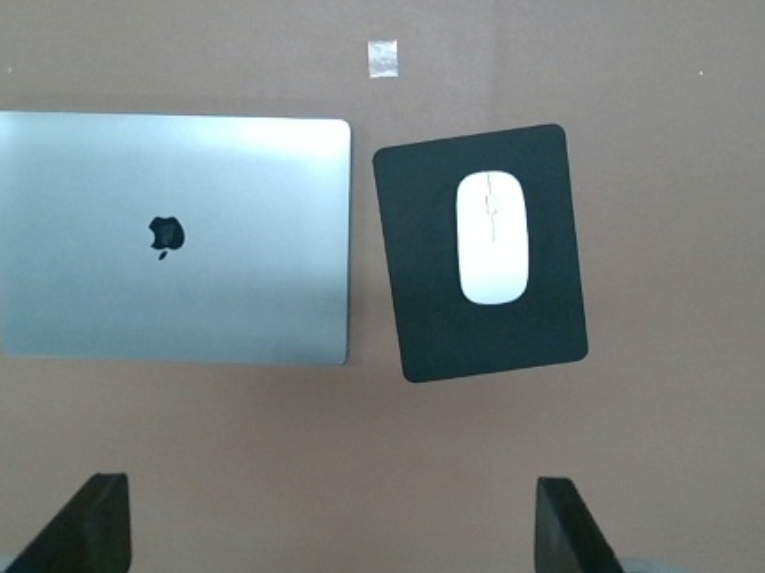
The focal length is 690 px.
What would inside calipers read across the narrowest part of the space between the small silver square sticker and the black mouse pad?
6 cm
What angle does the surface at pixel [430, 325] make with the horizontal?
0 degrees
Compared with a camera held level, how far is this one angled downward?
78 degrees
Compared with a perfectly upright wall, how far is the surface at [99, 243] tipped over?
89 degrees
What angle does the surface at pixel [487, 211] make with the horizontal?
0 degrees
